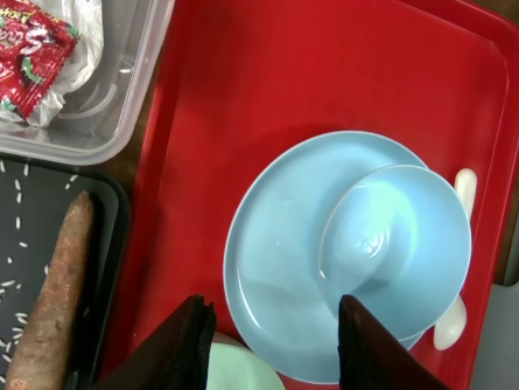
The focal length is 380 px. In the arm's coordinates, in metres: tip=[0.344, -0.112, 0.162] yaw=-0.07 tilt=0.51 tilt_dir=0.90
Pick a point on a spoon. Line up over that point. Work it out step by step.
Spoon: at (453, 321)
Going straight down, the gripper lands at: (198, 220)
Error right in the image ≈ 0.213 m
Error up in the image ≈ -0.094 m
Image right, in the arm's axes = (cos(yaw), sin(yaw)) = (cos(-0.07), sin(-0.07)) = (0.998, -0.070)
Image up, in the arm's axes = (-sin(yaw), cos(yaw)) = (0.070, 0.998)
Move = error right · image right + error up · image up = 0.213 · (0.998, -0.070) + (-0.094) · (0.070, 0.998) = (0.206, -0.109) m
Goal = tip + move = (0.344, -0.112) + (0.206, -0.109) = (0.550, -0.221) m
Distance to move = √(0.206² + (-0.109)²) = 0.233 m
Already lined up (within 0.02 m)? 0.233 ≥ 0.02, so no
